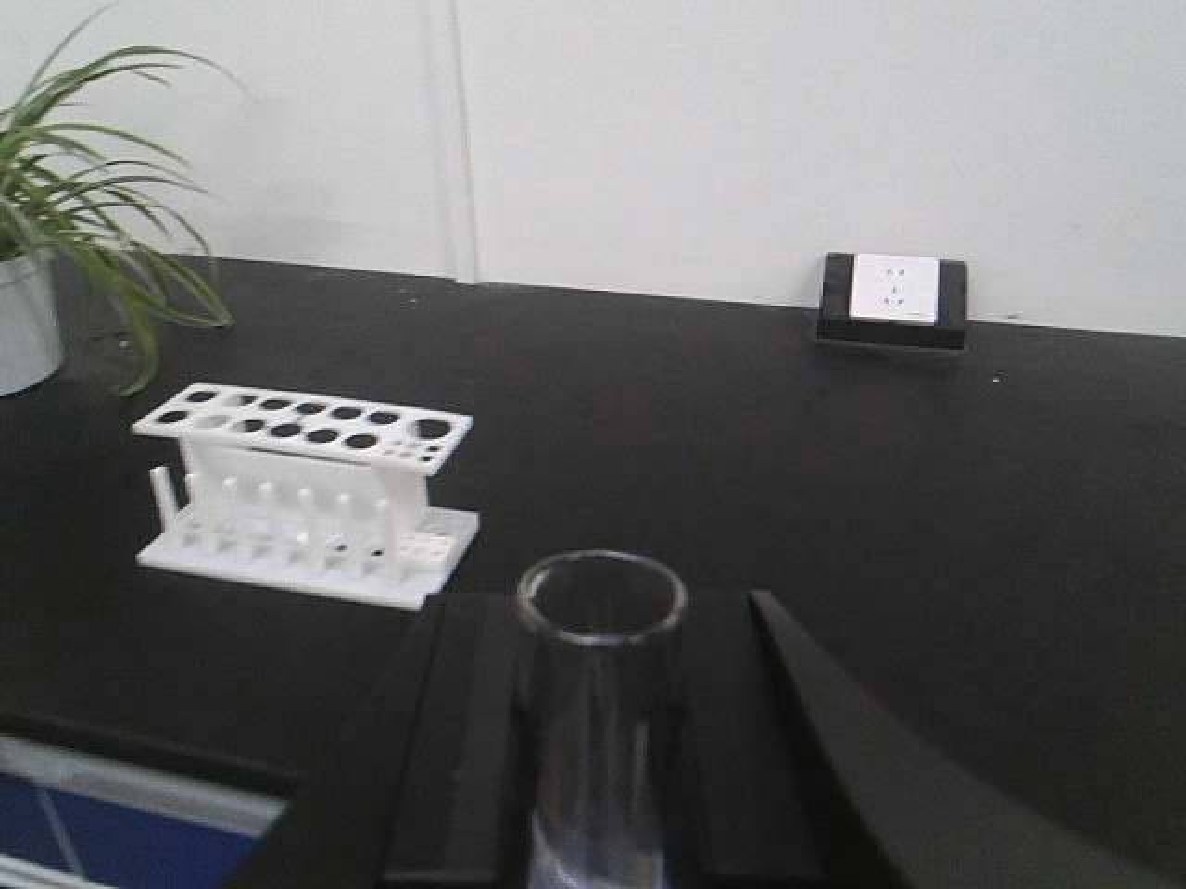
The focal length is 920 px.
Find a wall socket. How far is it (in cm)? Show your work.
Position in the image: (895, 287)
Endpoints: (852, 285), (937, 292)
Span in pixels = √((937 − 852)² + (292 − 285)²) = 85 px
Actual span ≈ 8.6 cm
Distance = focal length × actual span / span in pixels = 920 × 8.6 / 85 = 93.1 cm
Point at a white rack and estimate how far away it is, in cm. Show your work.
Position in the image: (306, 489)
Endpoints: (150, 472), (477, 516)
Span in pixels = √((477 − 150)² + (516 − 472)²) = 330 px
Actual span ≈ 22.4 cm
Distance = focal length × actual span / span in pixels = 920 × 22.4 / 330 = 62.4 cm
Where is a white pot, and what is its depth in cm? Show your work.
Position in the image: (30, 341)
Endpoints: (31, 260), (31, 386)
Span in pixels = 386 − 260 = 126 px
Actual span ≈ 12.3 cm
Distance = focal length × actual span / span in pixels = 920 × 12.3 / 126 = 89.8 cm
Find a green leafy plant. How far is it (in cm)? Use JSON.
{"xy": [71, 195], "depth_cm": 89.5}
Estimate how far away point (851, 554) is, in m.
0.648
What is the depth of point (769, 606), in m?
0.110
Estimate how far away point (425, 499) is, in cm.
65.5
